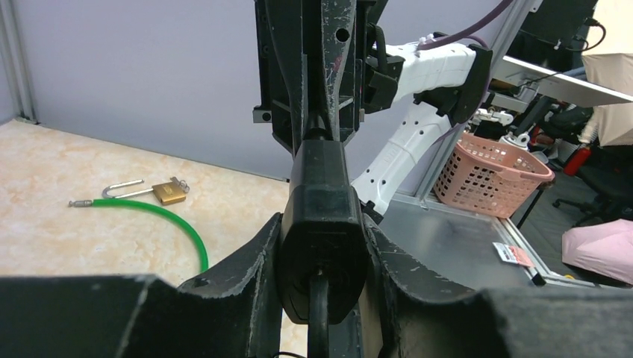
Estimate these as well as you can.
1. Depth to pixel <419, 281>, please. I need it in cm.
Maybe 7.3 cm.
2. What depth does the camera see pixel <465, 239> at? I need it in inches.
The camera is 31.7 in from pixel <465, 239>.
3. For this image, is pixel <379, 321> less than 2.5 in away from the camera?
no
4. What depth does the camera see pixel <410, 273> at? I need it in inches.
3.2 in or so.
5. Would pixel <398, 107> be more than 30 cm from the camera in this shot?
yes
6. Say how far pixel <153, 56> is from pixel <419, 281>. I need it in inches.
Straight line: 31.8 in.
